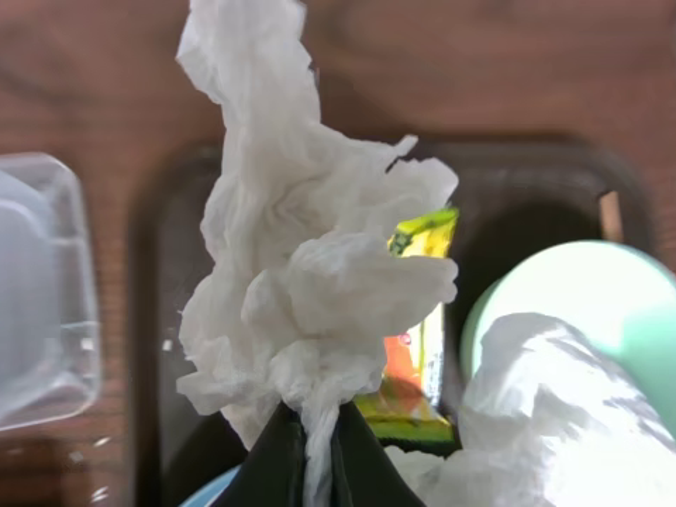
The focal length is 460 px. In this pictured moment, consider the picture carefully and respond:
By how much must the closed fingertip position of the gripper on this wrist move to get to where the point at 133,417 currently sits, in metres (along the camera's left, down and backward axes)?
(0.104, 0.055, -0.145)

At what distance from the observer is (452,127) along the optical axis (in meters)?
0.280

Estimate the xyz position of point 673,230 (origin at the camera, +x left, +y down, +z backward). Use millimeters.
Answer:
(-207, -14, -293)

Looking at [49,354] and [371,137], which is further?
[371,137]

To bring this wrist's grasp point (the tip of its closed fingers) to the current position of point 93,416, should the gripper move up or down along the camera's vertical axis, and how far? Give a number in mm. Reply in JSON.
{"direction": "down", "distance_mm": 54}

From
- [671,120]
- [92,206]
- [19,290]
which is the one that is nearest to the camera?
[19,290]

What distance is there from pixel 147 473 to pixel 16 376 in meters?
0.085

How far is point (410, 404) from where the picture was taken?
24.7 cm

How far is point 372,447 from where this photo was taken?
69mm

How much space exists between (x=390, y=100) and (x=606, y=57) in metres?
0.144

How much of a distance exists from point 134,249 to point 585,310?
0.837 ft

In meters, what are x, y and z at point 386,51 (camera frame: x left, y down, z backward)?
(-0.029, -0.124, -0.281)

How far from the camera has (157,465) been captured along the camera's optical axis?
23.9 centimetres

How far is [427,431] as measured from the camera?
23.7 centimetres

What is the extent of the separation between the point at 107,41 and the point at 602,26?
1.011ft

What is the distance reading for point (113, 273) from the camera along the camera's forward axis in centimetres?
24.5

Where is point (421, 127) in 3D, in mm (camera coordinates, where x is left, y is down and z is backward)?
(-50, -76, -278)

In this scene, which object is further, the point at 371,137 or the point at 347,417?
the point at 371,137

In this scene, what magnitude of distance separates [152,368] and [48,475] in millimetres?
77

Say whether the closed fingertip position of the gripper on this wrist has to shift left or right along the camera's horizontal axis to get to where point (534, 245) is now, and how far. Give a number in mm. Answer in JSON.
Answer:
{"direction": "right", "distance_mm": 123}

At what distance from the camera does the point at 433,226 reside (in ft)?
0.821

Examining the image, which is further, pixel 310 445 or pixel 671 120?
pixel 671 120

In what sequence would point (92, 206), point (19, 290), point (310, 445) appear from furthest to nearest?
1. point (92, 206)
2. point (19, 290)
3. point (310, 445)

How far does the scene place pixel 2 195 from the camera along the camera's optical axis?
239mm

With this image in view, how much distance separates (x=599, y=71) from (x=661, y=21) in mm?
56

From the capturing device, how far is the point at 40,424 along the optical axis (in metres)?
0.231

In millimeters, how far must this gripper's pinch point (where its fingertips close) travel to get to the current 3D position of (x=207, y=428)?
174
